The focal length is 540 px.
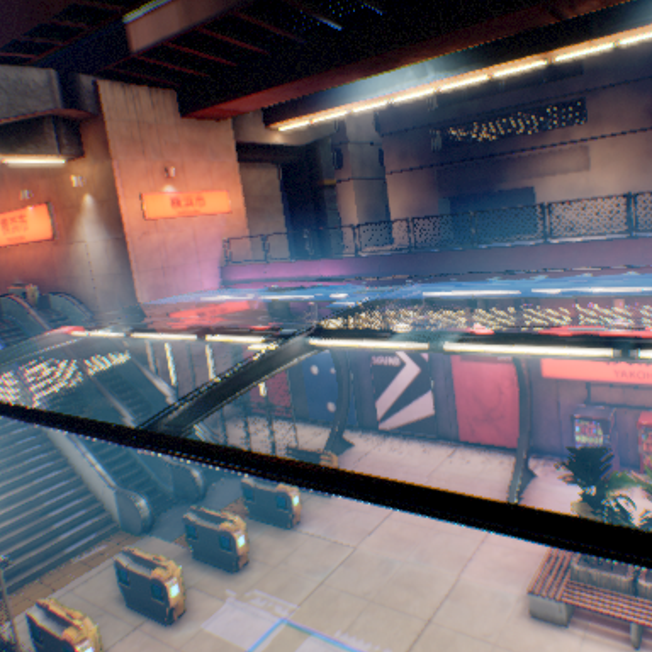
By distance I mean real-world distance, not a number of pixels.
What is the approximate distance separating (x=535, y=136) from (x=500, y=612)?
31.4 meters

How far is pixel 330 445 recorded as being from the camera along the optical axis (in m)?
20.4

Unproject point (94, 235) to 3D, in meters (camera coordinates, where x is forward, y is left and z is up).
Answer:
(23.89, 9.58, 3.94)

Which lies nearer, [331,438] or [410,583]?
[410,583]

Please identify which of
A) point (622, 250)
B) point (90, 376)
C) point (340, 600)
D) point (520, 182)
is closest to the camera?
point (340, 600)

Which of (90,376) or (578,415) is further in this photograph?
(90,376)

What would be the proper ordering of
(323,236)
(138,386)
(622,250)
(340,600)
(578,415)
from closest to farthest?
(340,600) < (622,250) < (578,415) < (138,386) < (323,236)

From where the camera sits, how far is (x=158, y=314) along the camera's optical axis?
14787mm

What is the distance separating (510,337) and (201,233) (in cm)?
2056

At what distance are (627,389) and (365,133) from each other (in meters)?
35.7

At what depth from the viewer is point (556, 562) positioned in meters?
12.0

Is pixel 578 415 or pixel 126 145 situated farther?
pixel 126 145

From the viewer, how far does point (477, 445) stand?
19290mm

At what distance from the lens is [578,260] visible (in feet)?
51.2

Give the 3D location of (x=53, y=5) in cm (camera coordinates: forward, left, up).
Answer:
(1175, 570, 683)

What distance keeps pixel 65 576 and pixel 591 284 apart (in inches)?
613

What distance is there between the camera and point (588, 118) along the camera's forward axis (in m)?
32.2

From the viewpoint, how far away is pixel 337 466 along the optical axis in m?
4.76

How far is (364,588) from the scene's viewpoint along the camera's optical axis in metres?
13.4

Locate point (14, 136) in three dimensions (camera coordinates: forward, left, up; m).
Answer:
(20.91, 11.29, 7.06)

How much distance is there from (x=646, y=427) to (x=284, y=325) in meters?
14.6

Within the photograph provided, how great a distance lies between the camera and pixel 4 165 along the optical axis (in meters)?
27.4

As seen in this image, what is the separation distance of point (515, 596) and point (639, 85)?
30.9 metres
